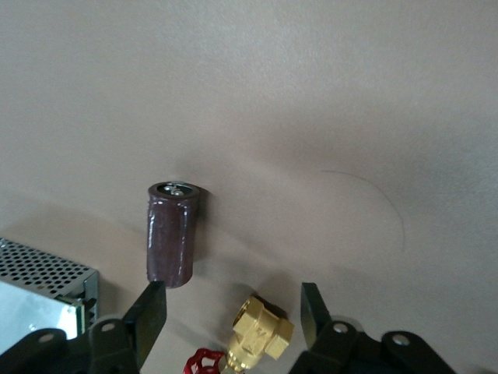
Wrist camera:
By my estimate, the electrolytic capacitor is 18.0 cm from the camera.
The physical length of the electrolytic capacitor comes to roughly 6.7 cm.
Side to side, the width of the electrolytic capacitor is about 2.8 cm.
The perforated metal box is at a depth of 20.2 cm.
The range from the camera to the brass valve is 18.5 cm.
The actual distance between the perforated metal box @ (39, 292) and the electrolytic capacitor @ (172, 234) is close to 10.8 cm.
